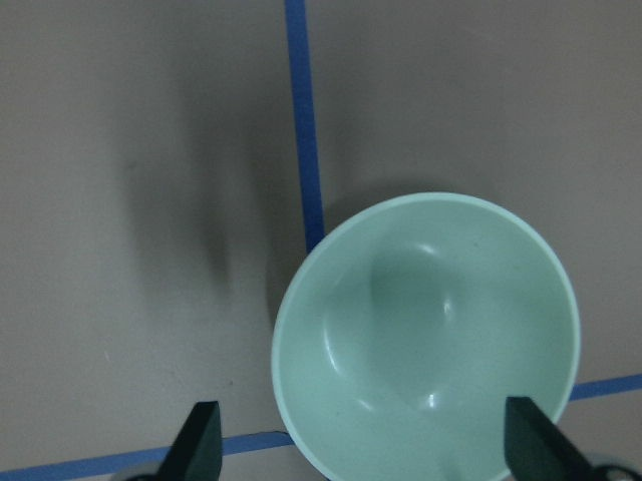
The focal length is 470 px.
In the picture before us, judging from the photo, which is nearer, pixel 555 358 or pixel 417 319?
pixel 555 358

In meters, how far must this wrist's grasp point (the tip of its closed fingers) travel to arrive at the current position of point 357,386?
0.077

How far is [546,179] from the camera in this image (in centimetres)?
25.2

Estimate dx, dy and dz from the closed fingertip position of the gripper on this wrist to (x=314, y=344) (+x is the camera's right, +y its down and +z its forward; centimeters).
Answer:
(-1.7, -0.8, 6.6)

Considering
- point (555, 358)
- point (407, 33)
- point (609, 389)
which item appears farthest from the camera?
point (609, 389)

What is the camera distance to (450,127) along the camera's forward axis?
239mm

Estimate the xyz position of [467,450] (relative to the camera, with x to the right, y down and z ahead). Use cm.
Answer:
(6.8, 9.8, 21.9)

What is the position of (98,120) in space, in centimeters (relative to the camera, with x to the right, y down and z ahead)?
(-10.3, -5.6, 21.3)

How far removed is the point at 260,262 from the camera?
23.2 centimetres

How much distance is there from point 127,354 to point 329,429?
0.105m

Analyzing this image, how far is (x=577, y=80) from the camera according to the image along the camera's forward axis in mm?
248

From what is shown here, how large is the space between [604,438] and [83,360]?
297 mm

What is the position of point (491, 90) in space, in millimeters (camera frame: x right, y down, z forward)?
(86, -79, 241)

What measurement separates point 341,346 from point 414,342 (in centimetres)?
3.8

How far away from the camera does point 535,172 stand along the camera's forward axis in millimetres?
250

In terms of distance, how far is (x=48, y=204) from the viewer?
0.214 metres

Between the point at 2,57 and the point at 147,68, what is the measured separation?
62 millimetres

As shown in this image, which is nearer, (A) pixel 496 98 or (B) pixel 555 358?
(B) pixel 555 358

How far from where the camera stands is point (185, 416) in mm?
236

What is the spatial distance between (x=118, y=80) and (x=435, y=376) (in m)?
0.211

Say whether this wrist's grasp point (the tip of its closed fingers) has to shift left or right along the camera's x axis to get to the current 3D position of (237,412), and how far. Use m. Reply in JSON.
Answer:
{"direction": "left", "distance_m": 0.057}

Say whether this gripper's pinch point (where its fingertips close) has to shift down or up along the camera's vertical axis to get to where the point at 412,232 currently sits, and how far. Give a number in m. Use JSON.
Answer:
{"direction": "up", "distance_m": 0.062}

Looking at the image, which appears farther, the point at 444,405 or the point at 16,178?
the point at 444,405

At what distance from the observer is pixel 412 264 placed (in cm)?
23.2

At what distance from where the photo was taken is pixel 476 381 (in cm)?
23.5

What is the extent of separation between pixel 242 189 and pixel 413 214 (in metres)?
0.083

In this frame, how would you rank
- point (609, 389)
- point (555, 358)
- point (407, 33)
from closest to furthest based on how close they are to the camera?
point (555, 358), point (407, 33), point (609, 389)
